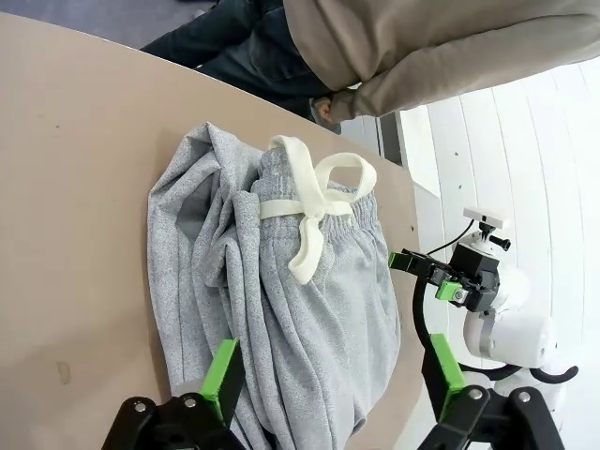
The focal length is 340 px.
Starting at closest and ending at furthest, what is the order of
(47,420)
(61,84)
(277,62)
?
(47,420) → (61,84) → (277,62)

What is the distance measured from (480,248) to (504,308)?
0.432 feet

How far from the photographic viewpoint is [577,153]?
132.0 centimetres

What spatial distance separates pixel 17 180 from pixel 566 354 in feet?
7.180

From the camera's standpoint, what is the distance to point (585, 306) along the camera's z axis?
4.397 feet

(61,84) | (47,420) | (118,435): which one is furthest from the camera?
(61,84)

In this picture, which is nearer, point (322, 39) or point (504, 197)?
point (322, 39)

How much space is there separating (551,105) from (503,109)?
291mm

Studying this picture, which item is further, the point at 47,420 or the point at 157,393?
the point at 157,393

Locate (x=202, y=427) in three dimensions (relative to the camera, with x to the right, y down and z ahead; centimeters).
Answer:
(-2.7, 5.5, 8.0)

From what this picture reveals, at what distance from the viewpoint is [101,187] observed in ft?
0.524

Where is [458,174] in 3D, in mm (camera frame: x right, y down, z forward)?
(844, -287, 1641)

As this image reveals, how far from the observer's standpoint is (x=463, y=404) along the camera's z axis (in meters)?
0.082

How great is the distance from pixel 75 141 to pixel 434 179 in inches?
48.25

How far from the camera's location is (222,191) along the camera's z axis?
0.645 feet

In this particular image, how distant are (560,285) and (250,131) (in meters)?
1.884

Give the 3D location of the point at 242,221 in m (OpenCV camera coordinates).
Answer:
(-0.031, -0.004, 0.186)

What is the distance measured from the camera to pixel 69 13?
0.780m

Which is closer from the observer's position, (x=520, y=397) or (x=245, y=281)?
(x=520, y=397)

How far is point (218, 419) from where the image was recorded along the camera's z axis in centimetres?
8.5

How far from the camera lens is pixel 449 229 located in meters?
1.689

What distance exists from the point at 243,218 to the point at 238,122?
0.367ft

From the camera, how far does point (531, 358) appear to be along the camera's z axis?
44.2 centimetres
